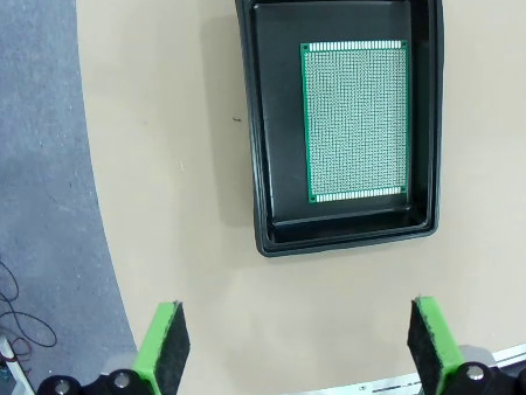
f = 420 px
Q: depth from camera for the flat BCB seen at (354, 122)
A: approximately 306 mm
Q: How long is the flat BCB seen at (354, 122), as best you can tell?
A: approximately 120 mm
